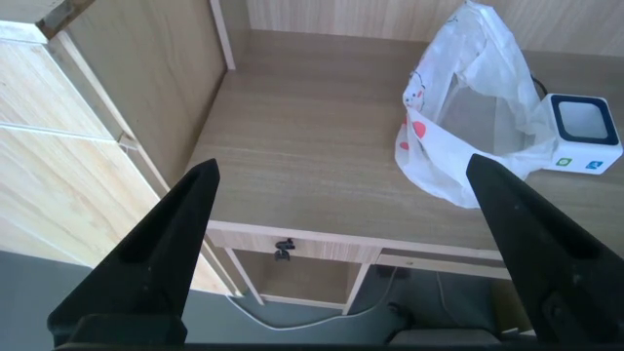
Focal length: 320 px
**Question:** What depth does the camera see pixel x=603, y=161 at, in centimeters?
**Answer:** 48.5 cm

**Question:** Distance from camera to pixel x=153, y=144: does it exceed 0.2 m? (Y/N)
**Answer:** Y

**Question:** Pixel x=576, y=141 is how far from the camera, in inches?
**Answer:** 18.7 in

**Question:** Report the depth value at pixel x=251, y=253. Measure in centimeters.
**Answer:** 81.3 cm

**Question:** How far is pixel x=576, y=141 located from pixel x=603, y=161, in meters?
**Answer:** 0.056 m

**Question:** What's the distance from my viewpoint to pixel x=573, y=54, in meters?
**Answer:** 0.684 m

